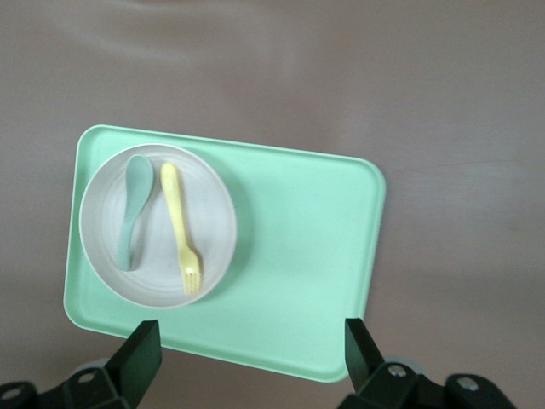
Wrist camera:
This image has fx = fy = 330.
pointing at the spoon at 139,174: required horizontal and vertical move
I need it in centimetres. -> Left: 14.8 cm; up: 7.0 cm.
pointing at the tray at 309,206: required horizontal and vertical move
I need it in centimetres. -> Right: 5.4 cm; up: 3.3 cm.
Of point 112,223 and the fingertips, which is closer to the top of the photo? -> Point 112,223.
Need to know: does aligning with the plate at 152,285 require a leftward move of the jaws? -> Yes.
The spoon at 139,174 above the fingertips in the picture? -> Yes.
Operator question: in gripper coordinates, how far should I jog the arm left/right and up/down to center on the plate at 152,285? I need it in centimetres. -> Left: 14.2 cm; down: 6.9 cm.
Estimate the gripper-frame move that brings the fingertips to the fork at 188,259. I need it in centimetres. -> Left: 9.2 cm; down: 3.3 cm; forward: 23.6 cm.
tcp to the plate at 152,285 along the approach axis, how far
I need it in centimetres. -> 24.6 cm.
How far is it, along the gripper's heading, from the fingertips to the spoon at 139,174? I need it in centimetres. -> 23.7 cm.
